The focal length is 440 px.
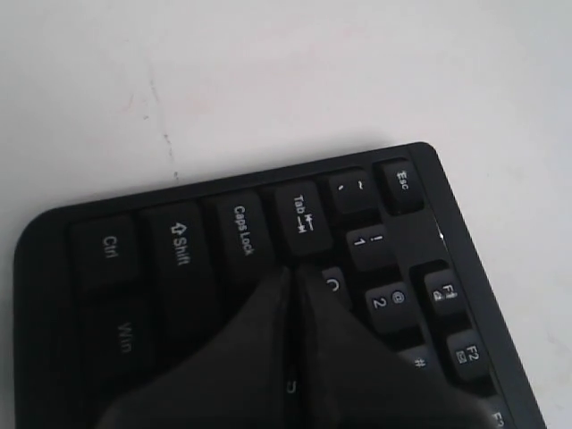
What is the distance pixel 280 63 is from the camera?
0.181m

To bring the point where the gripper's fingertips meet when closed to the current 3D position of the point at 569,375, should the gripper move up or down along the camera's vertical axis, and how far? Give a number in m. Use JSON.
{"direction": "down", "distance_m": 0.034}

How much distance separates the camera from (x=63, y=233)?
126 millimetres

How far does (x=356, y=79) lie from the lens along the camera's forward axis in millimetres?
187

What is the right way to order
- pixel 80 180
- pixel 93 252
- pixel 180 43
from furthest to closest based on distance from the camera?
1. pixel 180 43
2. pixel 80 180
3. pixel 93 252

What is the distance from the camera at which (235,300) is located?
127 millimetres

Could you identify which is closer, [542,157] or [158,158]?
[158,158]

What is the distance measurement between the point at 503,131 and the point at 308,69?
0.092 metres

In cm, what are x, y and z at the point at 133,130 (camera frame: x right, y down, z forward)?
(-5.4, -2.3, 15.6)

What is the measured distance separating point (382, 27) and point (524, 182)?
0.303 ft

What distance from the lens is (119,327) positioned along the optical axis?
0.118 m

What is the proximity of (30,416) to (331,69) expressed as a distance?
0.156 meters

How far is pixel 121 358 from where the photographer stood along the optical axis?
0.116 m

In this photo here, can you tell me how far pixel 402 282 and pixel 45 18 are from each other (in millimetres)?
157

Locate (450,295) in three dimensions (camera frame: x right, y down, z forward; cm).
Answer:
(5.2, 3.1, 14.0)

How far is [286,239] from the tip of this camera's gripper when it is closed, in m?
0.025

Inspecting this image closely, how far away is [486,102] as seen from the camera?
7.89 inches

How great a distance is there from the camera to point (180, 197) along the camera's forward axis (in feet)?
0.446

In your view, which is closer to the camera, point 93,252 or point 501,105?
point 93,252

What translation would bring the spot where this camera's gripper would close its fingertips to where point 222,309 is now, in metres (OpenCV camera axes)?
(-0.019, -0.002, 0.005)

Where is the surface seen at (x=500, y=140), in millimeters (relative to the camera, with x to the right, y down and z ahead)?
(95, -24, 195)

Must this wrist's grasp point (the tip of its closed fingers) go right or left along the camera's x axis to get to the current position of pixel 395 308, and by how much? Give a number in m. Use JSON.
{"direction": "right", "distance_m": 0.032}

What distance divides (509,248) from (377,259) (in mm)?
73

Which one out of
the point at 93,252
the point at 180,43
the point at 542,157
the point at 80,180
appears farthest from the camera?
the point at 542,157

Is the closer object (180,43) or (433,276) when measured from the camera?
(433,276)

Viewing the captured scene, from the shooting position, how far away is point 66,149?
14.9 centimetres

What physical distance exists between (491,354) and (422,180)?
0.059 meters
